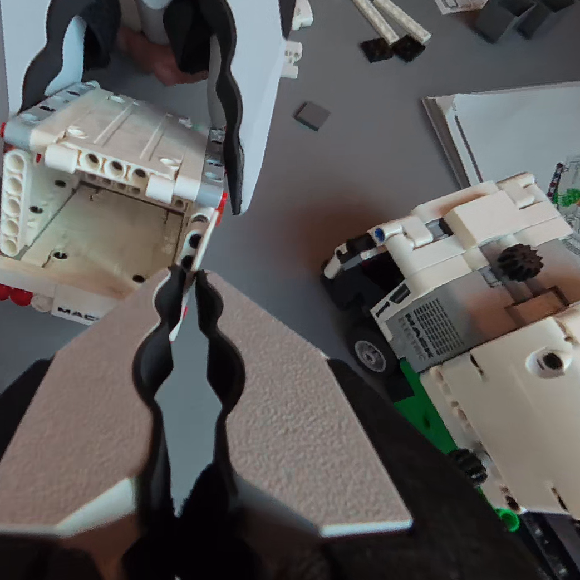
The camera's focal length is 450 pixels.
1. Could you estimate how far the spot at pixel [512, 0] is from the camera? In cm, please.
roughly 36.0 centimeters
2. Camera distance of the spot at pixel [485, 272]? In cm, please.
roughly 18.6 centimeters
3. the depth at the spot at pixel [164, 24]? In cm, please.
roughly 19.6 centimeters
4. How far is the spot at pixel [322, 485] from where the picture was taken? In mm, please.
roughly 70 millimeters
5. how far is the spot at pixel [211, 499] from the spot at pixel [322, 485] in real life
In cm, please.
roughly 13.6 centimeters
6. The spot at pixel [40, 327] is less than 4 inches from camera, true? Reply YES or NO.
NO
